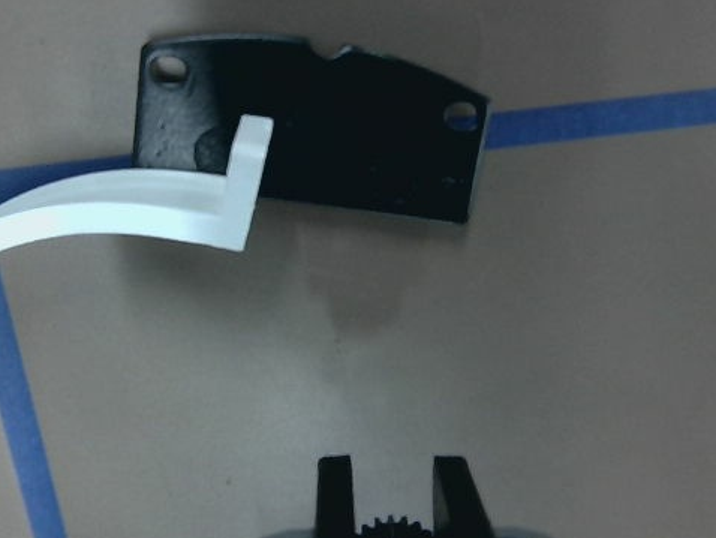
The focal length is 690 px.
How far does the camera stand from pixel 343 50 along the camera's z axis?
166 mm

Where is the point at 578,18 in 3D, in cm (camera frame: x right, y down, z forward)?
(5.4, -6.1, 16.9)

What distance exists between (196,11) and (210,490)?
5.29 inches

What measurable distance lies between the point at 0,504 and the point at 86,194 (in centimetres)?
10.6

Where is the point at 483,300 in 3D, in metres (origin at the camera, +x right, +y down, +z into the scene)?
(0.035, 0.009, 0.194)

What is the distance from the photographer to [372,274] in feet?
0.619

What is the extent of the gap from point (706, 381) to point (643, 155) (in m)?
0.074

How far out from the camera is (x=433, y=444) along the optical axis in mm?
208

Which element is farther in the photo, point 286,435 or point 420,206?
point 286,435

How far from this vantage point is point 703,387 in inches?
8.24

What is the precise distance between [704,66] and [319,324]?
0.121 meters

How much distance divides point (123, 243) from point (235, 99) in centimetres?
4.9

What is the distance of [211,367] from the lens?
0.194 meters

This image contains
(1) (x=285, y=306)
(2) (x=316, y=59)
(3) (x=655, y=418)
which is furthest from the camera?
(3) (x=655, y=418)

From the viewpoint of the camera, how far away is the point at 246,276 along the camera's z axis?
186mm

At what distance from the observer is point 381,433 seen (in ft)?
0.673

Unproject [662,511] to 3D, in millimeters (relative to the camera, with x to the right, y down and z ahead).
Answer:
(95, 76, 221)

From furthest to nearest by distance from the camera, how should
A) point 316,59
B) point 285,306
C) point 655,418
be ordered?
1. point 655,418
2. point 285,306
3. point 316,59

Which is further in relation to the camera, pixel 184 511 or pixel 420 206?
pixel 184 511

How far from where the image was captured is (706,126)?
0.183 m

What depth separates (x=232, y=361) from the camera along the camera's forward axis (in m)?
0.194

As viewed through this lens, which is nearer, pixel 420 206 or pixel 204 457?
pixel 420 206

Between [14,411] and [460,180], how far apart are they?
138 mm
